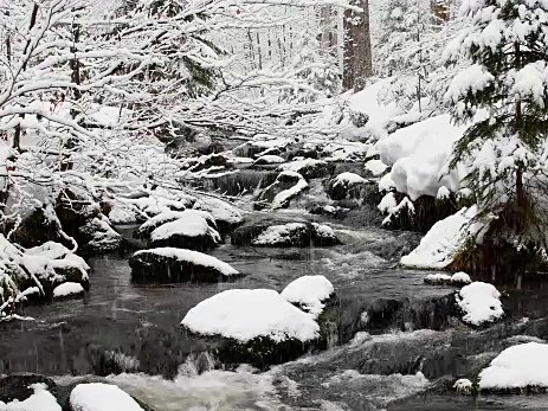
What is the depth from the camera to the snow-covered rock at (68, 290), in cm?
903.9
